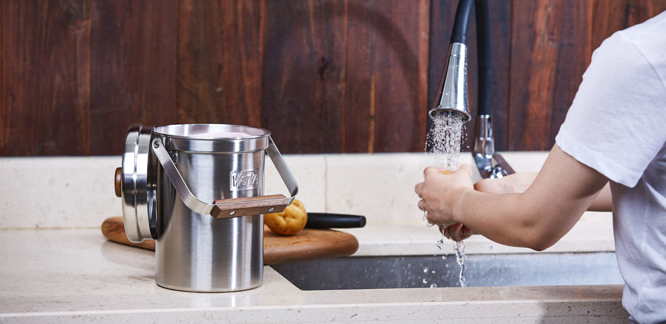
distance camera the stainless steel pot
139 cm.

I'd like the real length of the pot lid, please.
17 cm.

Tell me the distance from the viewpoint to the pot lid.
144 cm.

